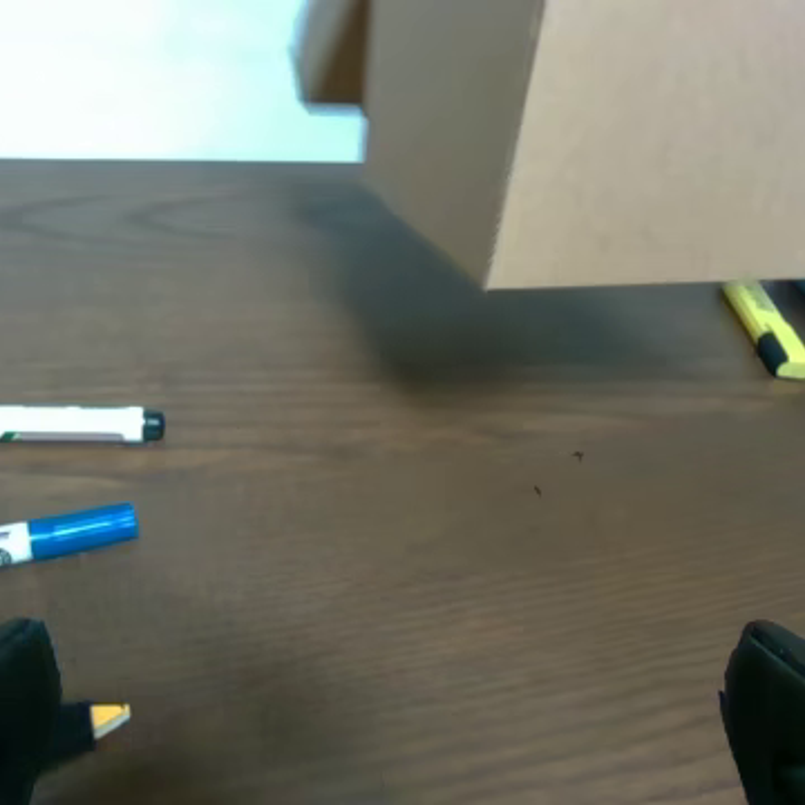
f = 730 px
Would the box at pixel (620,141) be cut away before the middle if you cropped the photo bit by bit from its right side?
yes
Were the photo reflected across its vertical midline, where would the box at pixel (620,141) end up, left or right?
left
